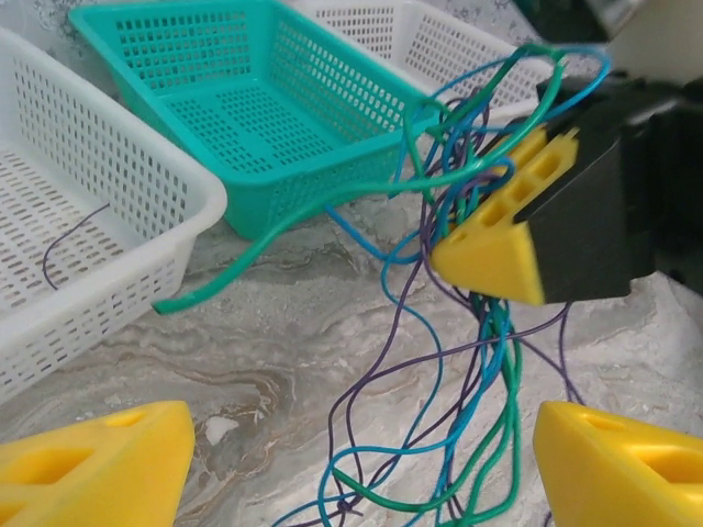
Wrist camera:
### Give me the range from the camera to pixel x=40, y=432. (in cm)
27.3

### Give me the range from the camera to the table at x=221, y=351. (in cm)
33.4

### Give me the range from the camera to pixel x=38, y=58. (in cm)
37.1

